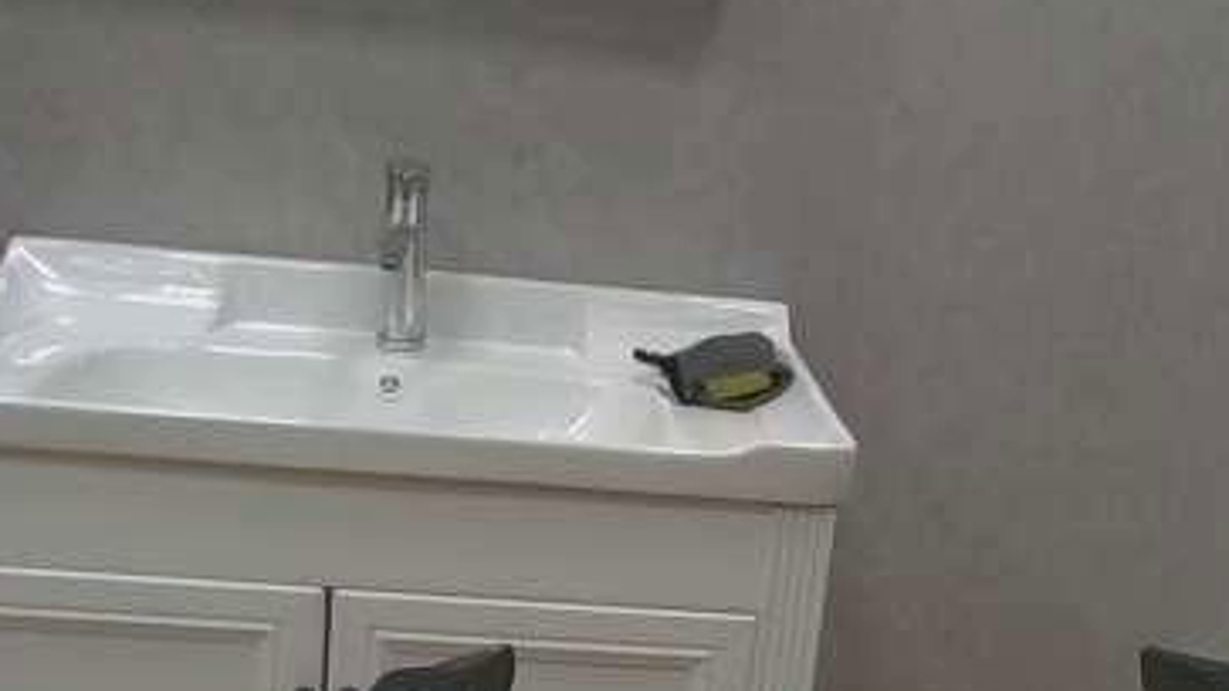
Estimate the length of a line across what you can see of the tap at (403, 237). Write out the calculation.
Actual size ≈ 18.0 cm
Edge pixels: (401, 350), (405, 161)
Size in the image = √((405 - 401)² + (350 - 161)²) = 189 px
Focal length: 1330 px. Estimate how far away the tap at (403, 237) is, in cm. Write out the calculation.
Distance from the camera = focal length × actual size / size in the image = 1330 × 18.0 / 189 = 126.7 cm
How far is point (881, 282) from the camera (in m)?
1.331
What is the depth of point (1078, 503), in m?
1.388
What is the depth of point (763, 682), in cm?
99.1
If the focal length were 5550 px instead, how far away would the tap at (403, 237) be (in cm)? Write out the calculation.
Distance from the camera = focal length × actual size / size in the image = 5550 × 18.0 / 189 = 528.6 cm
